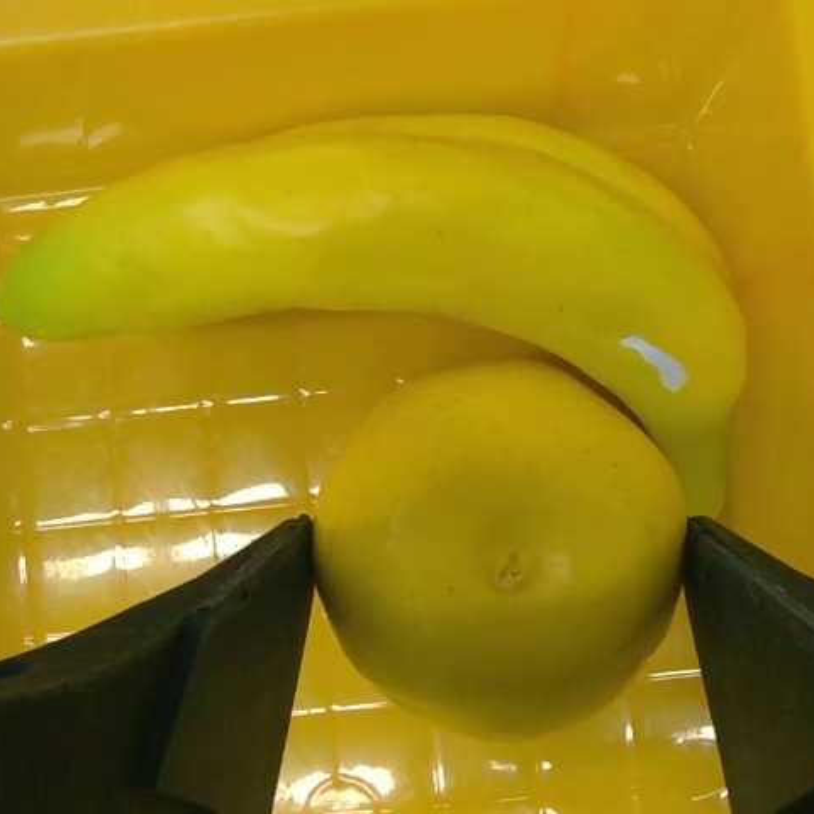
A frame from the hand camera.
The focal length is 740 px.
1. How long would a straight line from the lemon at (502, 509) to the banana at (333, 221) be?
58 millimeters
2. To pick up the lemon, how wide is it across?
63 millimeters
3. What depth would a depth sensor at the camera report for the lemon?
118 millimeters
